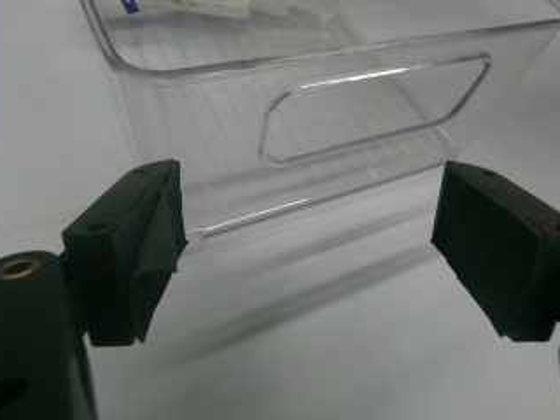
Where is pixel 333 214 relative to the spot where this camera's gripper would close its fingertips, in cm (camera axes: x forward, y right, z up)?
(6.0, 1.6, -0.6)

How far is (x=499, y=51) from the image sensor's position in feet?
0.41

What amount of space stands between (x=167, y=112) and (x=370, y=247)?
104 millimetres

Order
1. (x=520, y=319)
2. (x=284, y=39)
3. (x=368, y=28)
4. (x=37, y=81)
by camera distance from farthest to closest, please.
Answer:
(x=368, y=28) → (x=284, y=39) → (x=37, y=81) → (x=520, y=319)

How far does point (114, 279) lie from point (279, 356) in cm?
7.6

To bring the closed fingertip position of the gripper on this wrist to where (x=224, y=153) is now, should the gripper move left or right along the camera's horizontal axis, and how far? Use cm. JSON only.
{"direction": "left", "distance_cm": 2.4}

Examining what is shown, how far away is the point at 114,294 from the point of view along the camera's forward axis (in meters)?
0.07

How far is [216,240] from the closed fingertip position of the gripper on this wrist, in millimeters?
58

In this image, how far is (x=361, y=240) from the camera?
163 mm

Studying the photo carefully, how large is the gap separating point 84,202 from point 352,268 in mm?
111

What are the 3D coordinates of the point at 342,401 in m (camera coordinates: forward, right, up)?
(0.127, 0.021, -0.065)

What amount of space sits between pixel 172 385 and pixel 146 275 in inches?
2.21

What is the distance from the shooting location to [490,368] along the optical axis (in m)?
0.14

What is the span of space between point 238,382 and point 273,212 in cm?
6.8

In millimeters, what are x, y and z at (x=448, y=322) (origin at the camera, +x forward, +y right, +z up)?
(148, 67, -45)

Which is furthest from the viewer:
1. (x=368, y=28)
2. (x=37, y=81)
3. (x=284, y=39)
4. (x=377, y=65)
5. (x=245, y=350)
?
(x=368, y=28)

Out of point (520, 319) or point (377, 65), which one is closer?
point (520, 319)

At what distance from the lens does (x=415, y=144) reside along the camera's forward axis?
0.20m

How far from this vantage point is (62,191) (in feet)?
0.50

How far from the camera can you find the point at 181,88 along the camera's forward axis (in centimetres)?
8.6

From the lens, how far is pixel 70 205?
0.494 feet

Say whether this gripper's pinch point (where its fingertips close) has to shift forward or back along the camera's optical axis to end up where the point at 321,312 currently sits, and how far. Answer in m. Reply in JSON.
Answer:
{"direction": "forward", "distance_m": 0.035}

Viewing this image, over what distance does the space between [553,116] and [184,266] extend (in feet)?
0.79

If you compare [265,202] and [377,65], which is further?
[265,202]

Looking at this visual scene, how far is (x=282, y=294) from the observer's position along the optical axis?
14.4 centimetres

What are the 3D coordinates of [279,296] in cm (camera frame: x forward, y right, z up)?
(14.4, 0.0, -3.3)

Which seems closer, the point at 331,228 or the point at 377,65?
the point at 377,65
